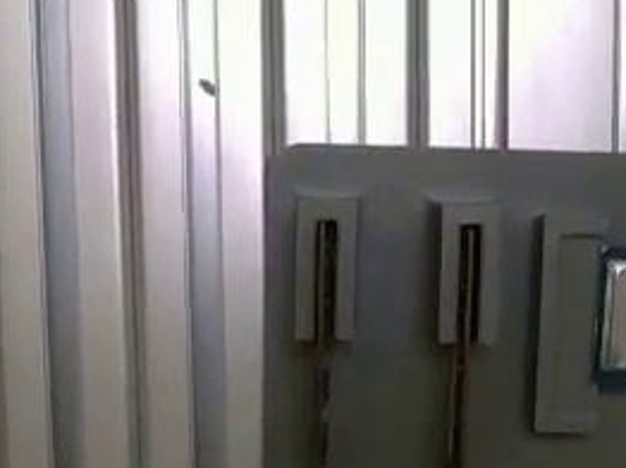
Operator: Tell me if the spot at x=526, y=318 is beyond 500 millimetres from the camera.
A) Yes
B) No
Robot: B
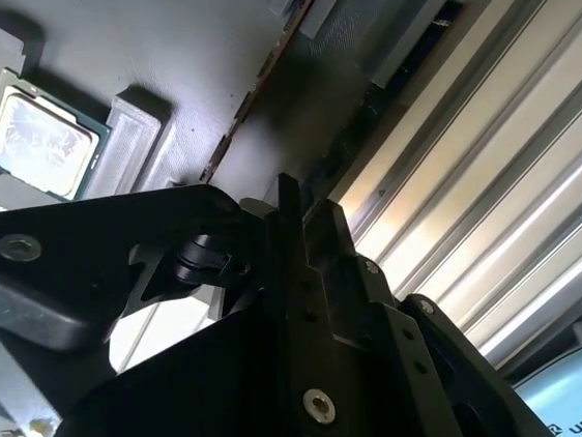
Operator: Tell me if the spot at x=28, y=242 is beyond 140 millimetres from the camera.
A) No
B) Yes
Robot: A
